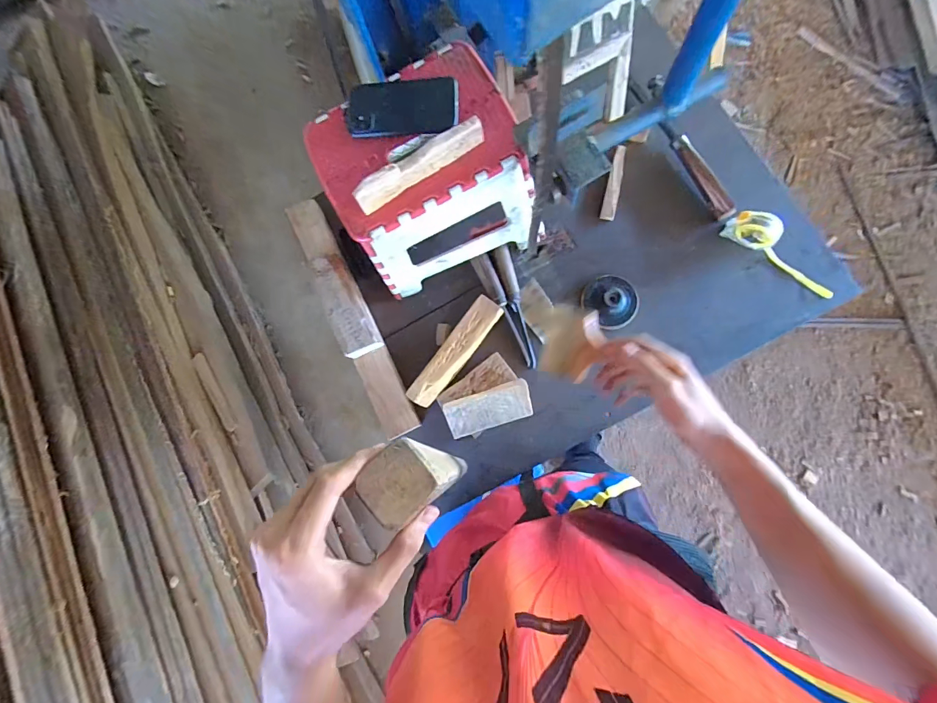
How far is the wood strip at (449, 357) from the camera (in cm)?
66.5
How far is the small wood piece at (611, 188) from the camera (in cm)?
70.2
